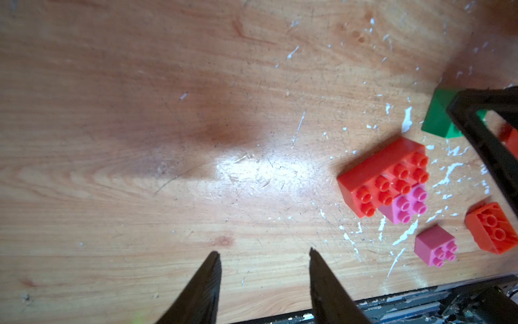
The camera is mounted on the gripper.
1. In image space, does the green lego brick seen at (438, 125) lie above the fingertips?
Yes.
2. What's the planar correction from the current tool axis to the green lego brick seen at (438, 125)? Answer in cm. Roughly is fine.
The in-plane displacement from the gripper axis to the green lego brick seen at (438, 125) amounts to 14 centimetres right and 4 centimetres up.
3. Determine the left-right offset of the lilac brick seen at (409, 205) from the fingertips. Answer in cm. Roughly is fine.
The left-right offset of the lilac brick seen at (409, 205) with respect to the end effector is 12 centimetres right.
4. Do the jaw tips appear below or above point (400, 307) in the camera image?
The jaw tips appear above point (400, 307) in the camera image.
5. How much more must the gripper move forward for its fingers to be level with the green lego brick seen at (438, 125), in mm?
The gripper's remaining advance to be level with the green lego brick seen at (438, 125) is 73 millimetres.
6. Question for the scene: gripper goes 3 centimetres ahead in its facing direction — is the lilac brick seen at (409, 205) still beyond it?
yes
